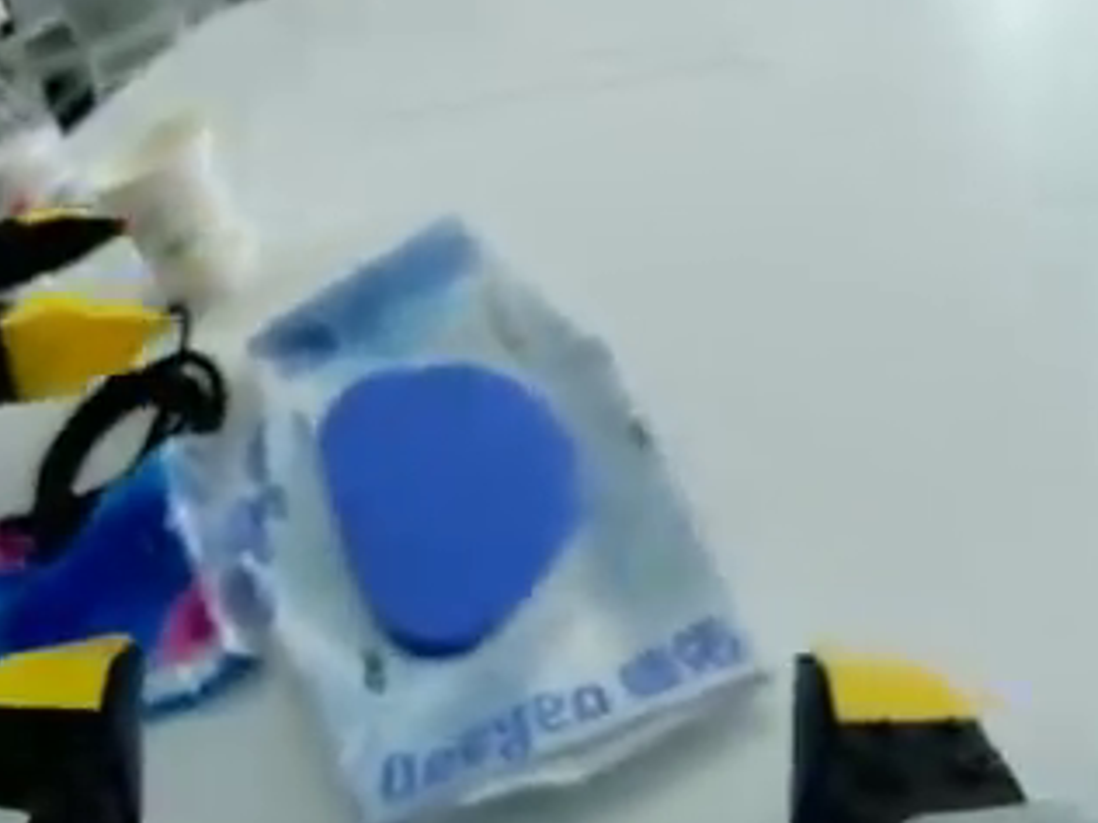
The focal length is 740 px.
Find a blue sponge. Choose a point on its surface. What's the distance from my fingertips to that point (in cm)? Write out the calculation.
Where the fingertips would meet: at (517, 633), depth ≈ 12.8 cm
Blue sponge: at (456, 484), depth ≈ 21.6 cm
Forward = object depth - fingertip depth = 21.6 - 12.8 = 8.8 cm
Right of the fingertips ≈ -1.1 cm
Down from the fingertips ≈ -1.0 cm
Distance = √(forward² + right² + down²) = √(8.8² + (-1.1)² + (-1.0)²) = 8.9 cm
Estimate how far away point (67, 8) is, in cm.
255.7
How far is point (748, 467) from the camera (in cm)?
20.3
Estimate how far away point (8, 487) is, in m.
0.310
